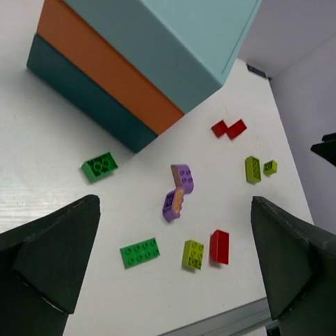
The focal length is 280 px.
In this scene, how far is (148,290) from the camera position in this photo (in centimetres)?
44.1

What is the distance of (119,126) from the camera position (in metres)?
0.47

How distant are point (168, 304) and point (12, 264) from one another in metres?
0.42

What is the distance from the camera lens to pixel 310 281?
0.250 ft

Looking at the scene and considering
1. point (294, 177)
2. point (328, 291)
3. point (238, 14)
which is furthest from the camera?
point (294, 177)

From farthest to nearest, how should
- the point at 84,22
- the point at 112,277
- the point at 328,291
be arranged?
the point at 112,277, the point at 84,22, the point at 328,291

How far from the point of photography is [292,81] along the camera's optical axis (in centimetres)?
95.0

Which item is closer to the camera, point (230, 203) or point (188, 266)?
point (188, 266)

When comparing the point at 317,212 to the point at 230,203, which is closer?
the point at 230,203

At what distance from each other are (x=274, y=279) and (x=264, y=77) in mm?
968

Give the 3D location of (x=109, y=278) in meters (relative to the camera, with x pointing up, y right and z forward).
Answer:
(-0.165, -0.087, 0.414)

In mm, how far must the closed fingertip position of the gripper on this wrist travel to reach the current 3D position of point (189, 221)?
398

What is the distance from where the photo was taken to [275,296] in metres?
0.10

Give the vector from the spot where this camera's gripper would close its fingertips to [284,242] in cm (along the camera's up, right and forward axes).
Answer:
(-0.9, 3.8, -5.4)

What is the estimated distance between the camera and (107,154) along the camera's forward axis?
1.518ft

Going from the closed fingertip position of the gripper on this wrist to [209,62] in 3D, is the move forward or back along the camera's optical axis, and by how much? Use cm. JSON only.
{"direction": "forward", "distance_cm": 19.4}

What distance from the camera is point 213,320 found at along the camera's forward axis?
1.602 feet

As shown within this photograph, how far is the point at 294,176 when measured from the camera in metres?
0.83

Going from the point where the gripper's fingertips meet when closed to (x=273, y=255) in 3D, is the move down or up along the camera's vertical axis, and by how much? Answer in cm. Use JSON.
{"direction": "down", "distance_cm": 1.7}

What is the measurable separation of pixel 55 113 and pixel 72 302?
0.40 metres

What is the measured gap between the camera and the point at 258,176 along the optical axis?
68.1 cm

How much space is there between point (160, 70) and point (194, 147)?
280 millimetres

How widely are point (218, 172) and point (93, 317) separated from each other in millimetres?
390

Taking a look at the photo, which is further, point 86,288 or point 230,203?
point 230,203

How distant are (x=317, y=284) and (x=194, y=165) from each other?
52.8 centimetres

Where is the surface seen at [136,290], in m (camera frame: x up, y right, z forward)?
(-0.191, -0.049, 0.430)

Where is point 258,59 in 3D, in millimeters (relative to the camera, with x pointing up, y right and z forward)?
(367, 306, 916)
